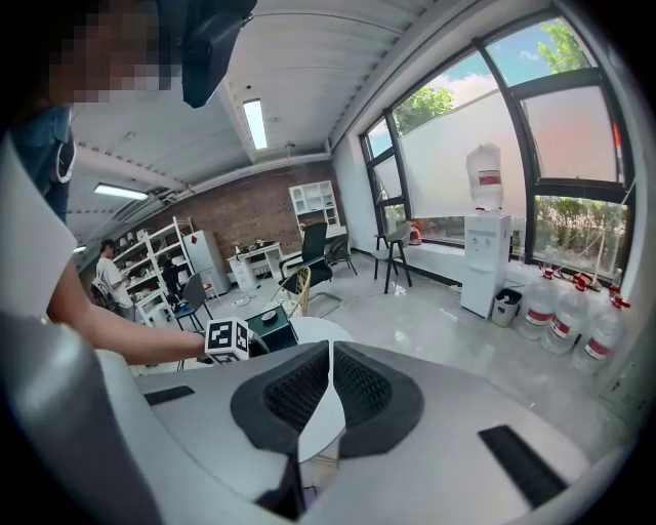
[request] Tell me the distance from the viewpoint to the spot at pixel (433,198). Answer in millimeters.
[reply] Somewhere near 2017 mm.
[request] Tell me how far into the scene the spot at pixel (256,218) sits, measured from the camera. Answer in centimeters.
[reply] I'd say 383.2 cm.
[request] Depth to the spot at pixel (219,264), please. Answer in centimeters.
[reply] Looks like 353.3 cm.
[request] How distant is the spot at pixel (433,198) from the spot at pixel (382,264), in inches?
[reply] It's about 61.0 in.
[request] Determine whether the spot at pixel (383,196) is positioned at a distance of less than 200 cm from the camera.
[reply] Nope.
